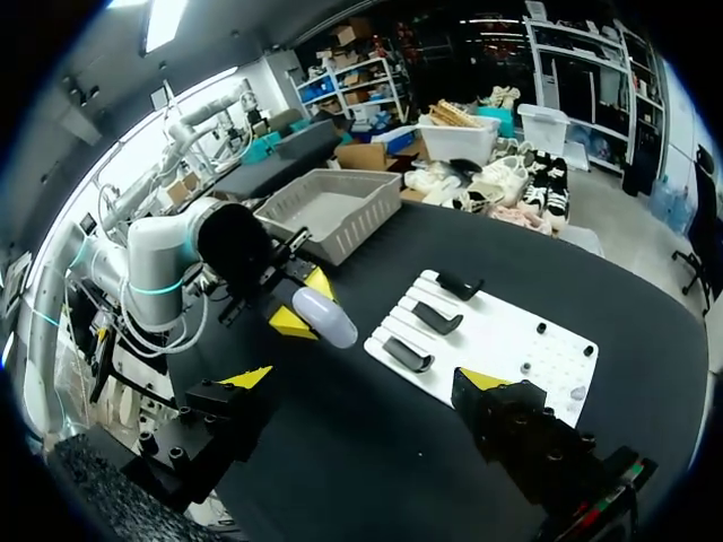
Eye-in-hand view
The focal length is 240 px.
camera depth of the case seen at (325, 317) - 6.1 inches
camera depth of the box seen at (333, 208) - 24.4 inches
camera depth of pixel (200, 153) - 79.6 inches
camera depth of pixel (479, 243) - 15.2 inches
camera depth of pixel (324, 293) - 7.5 inches
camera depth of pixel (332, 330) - 6.2 inches
